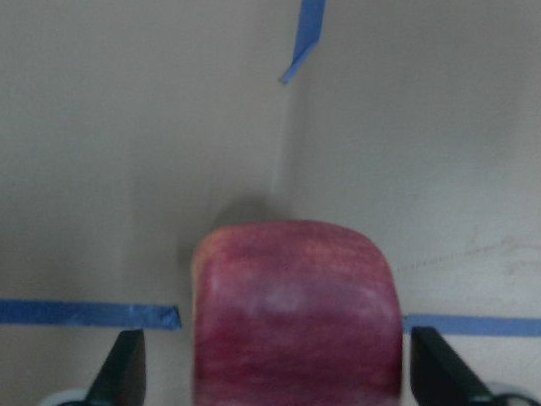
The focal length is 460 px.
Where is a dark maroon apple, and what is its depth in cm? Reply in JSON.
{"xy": [299, 330], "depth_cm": 14.3}
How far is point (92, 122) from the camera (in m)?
0.17
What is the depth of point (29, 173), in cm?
17.3
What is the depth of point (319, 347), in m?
0.14
